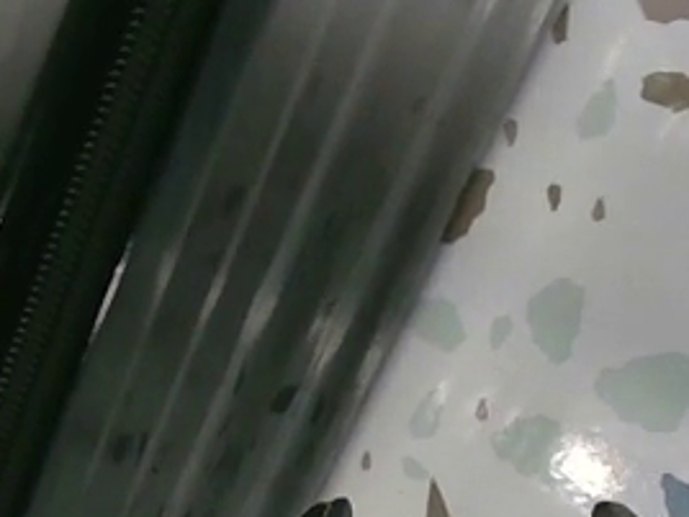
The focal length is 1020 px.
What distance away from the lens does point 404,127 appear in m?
0.210

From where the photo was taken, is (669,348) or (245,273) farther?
(669,348)

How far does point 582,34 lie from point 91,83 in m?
0.133

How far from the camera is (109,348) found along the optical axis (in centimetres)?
16.5

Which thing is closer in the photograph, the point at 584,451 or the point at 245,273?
the point at 245,273

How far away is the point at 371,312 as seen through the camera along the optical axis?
24.4 cm

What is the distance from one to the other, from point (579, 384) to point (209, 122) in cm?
11.5

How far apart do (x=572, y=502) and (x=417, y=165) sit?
0.086 metres

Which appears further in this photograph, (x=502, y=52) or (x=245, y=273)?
(x=502, y=52)

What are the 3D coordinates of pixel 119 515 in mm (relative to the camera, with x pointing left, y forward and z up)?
(43, 195, -49)

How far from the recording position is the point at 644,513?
0.221 meters

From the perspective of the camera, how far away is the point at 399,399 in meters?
0.262

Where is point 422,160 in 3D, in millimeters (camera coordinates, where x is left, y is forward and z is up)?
(-17, 223, 21)

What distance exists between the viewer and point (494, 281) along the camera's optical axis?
24.7 cm

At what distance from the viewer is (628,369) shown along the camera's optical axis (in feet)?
0.737

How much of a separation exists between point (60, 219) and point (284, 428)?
0.104m

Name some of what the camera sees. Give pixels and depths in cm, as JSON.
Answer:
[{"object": "dark zipper", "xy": [86, 212], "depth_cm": 14.8}]

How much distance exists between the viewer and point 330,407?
25.3 centimetres
